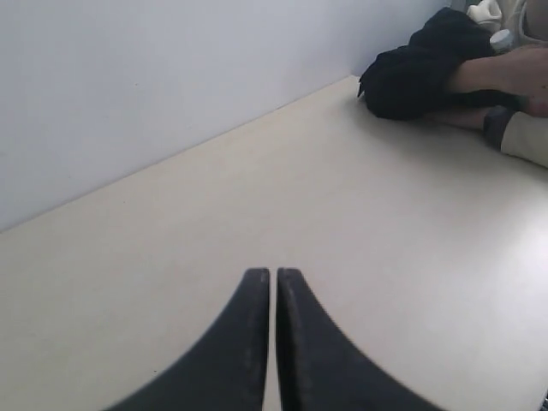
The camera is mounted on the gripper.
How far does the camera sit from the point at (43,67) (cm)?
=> I'd say 60.5 cm.
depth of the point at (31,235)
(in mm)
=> 678 mm or so.
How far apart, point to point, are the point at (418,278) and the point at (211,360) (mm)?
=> They're about 555 mm apart.
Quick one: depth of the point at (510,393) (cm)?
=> Somewhere near 44.8 cm.
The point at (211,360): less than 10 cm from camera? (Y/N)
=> Y
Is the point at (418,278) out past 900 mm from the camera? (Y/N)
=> N
